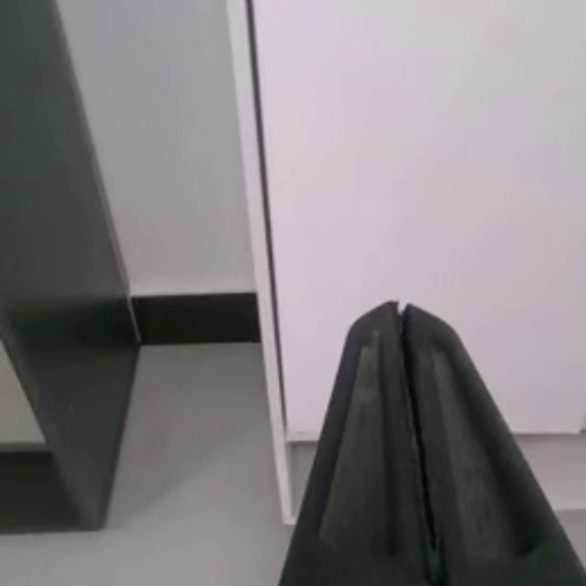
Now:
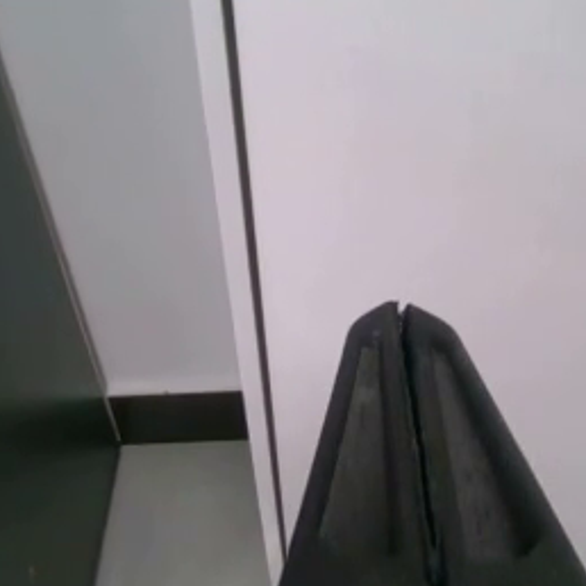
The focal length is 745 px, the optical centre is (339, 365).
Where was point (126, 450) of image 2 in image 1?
[144, 350]
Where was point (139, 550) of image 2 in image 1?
[158, 427]
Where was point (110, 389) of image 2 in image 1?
[132, 289]
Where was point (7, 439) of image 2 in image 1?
[56, 294]
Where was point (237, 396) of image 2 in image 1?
[251, 297]
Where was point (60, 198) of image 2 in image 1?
[96, 111]
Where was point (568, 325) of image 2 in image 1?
[493, 147]
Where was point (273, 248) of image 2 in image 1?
[273, 76]
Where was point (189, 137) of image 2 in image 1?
[205, 55]
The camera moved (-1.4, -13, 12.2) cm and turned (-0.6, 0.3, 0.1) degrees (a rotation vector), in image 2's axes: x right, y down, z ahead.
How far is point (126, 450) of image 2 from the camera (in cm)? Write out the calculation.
Same point in image 1: (144, 350)
Lens distortion: small
Without the rotation = (144, 350) rotated by (0.6, -0.3, -0.1) degrees = (140, 343)
Parallax in y = 343 − 450 = -107 px
Pixels from centre = 343 − 365 = -22 px
Depth = (focal length × move down − pixels from centre × move ahead) / parallax = (745 × (-13) − (-22) × 12.2) / (-107) = (-9685 − (-268.4)) / (-107) = -9416.6 / (-107) = 88.0 cm
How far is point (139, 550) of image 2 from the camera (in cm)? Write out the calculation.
Same point in image 1: (158, 427)
Lens distortion: small
Without the rotation = (158, 427) rotated by (0.6, -0.3, -0.1) degrees = (154, 420)
Parallax in y = 420 − 550 = -130 px
Pixels from centre = 420 − 365 = 55 px
Depth = (focal length × move down − pixels from centre × move ahead) / parallax = (745 × (-13) − 55 × 12.2) / (-130) = (-9685 − 671) / (-130) = -10356 / (-130) = 79.7 cm
